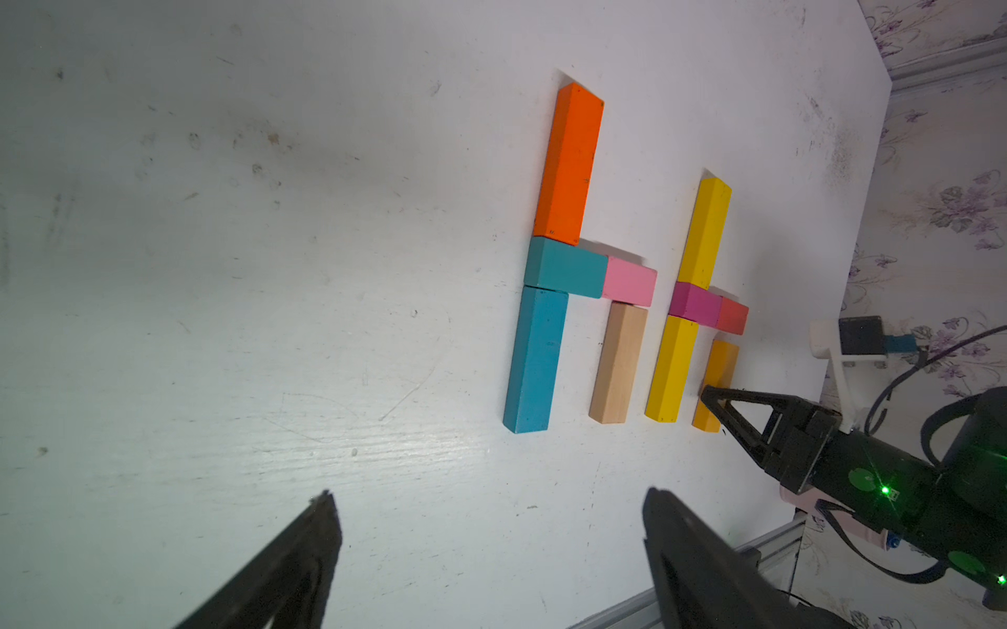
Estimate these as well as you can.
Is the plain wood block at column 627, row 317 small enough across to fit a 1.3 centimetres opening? No.
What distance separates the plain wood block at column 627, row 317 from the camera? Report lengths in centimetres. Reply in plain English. The plain wood block at column 627, row 317 has a depth from the camera of 27.2 centimetres.
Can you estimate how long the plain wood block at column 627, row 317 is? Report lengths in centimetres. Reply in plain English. From one end to the other, the plain wood block at column 627, row 317 is roughly 8.8 centimetres.
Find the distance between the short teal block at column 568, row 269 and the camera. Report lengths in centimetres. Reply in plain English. Measured from the camera, the short teal block at column 568, row 269 is 23.1 centimetres away.
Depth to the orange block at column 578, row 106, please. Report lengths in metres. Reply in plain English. The orange block at column 578, row 106 has a depth from the camera of 0.218 metres.
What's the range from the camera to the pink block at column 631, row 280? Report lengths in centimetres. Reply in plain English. From the lens, the pink block at column 631, row 280 is about 26.6 centimetres away.
